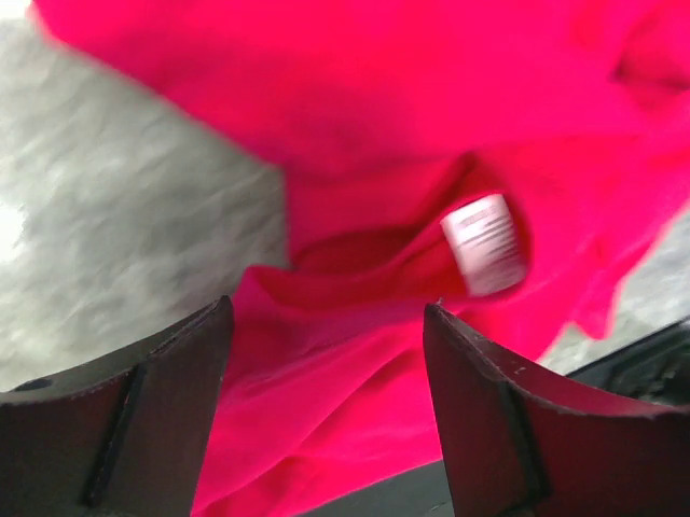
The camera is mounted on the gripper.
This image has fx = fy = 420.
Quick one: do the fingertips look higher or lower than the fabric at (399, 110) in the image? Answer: In the image, the fingertips appear lower than the fabric at (399, 110).
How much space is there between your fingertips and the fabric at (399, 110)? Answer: Distance from the claw tips to the fabric at (399, 110) is estimated at 7.7 cm.
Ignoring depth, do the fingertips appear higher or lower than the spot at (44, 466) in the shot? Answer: In the shot, the fingertips appear higher than the spot at (44, 466).
